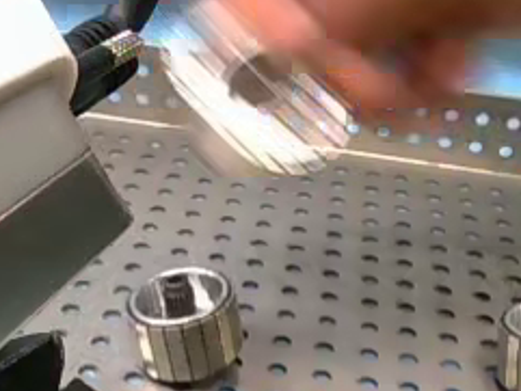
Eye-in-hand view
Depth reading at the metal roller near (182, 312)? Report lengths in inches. ~10.4 inches.
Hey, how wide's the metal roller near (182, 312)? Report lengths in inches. ~1.2 inches.
